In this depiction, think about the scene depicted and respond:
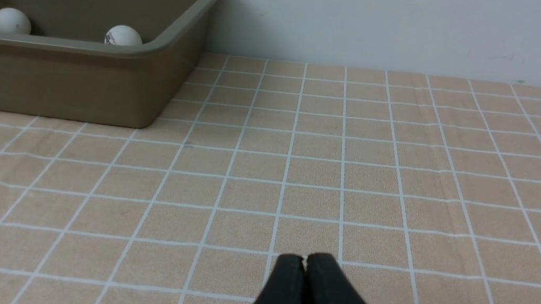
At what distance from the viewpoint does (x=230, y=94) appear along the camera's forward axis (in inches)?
20.24

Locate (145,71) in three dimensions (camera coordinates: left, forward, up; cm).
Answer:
(10.1, 39.5, 6.5)

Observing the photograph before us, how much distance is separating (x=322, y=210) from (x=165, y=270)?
0.124m

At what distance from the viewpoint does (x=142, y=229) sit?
1.123 ft

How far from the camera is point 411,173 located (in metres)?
0.405

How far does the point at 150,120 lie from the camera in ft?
1.463

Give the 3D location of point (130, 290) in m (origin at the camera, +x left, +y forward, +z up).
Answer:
(0.087, 0.298, -0.086)

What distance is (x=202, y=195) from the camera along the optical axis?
1.228ft

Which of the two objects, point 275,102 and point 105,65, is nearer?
point 105,65

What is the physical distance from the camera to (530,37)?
525 millimetres

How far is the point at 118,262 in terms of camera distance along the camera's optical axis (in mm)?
316

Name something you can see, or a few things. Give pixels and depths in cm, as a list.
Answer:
- box (77, 80): 41.1 cm

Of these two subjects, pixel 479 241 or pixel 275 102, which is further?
pixel 275 102

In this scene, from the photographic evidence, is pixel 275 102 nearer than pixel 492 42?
Yes

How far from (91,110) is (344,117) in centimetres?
24.0

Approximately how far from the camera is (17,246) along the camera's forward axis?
326 mm

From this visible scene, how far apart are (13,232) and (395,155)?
12.17 inches
